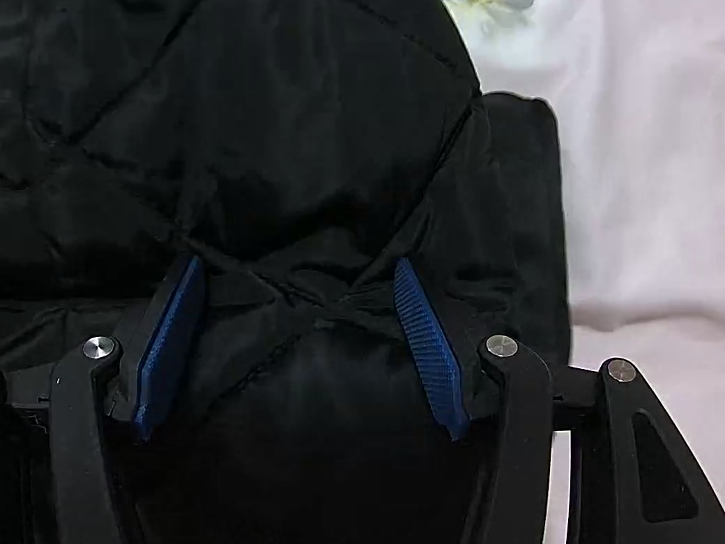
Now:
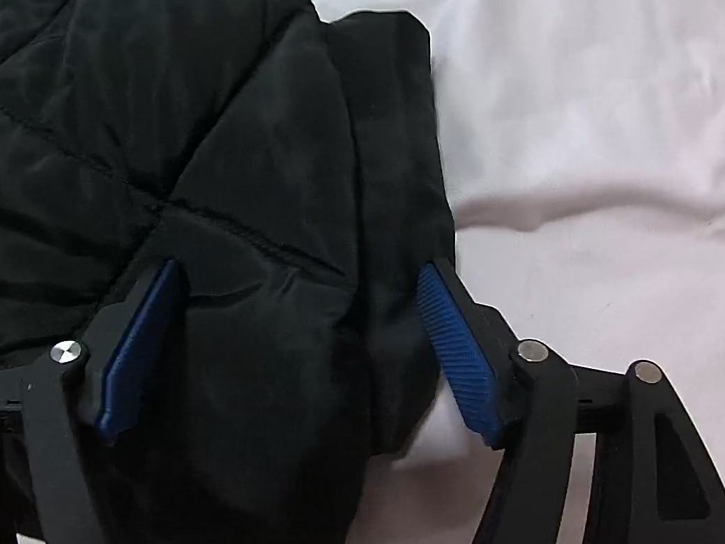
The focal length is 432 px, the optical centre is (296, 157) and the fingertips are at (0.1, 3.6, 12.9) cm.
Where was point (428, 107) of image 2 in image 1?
[558, 209]
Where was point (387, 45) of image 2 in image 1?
[530, 140]
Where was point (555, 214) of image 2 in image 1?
[632, 319]
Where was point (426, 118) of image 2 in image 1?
[557, 222]
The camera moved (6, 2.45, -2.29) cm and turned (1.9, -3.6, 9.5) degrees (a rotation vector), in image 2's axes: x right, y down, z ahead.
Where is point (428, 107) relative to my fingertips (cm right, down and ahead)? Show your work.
Same point in image 1: (558, 209)
Lens distortion: too large to triangulate
Depth by eye ~ 14.7 cm
Right of the camera ~ 4.7 cm
Down from the camera ~ -1.8 cm
From the fingertips = (right, down, depth) - fingertips = (4.7, -1.8, 14.7) - (0.1, 3.6, 12.9) = (4.6, -5.4, 1.8) cm
Is that point where the fingertips would close? no
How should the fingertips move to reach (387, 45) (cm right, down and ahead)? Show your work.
Same point in image 1: (530, 140)
Lens distortion: too large to triangulate
Depth by eye ~ 15.1 cm
Right of the camera ~ 3.3 cm
Down from the camera ~ -4.1 cm
From the fingertips = (right, down, depth) - fingertips = (3.3, -4.1, 15.1) - (0.1, 3.6, 12.9) = (3.2, -7.7, 2.2) cm
Is that point where the fingertips would close? no
